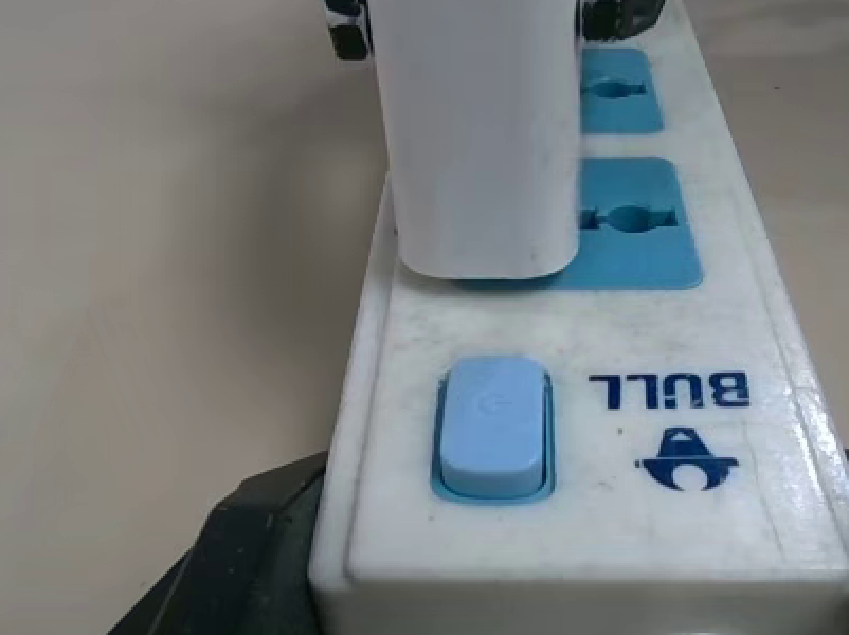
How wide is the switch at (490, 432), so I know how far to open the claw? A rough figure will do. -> about 1cm
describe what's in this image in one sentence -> A white BULL power strip with blue sockets and a light blue power button sits on a plain pale surface, with a white object covering part of the sockets and black parts at the edges of the view.
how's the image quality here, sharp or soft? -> It's a bit soft and grainy, but the main objects are still easy to make out.
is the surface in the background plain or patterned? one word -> Plain
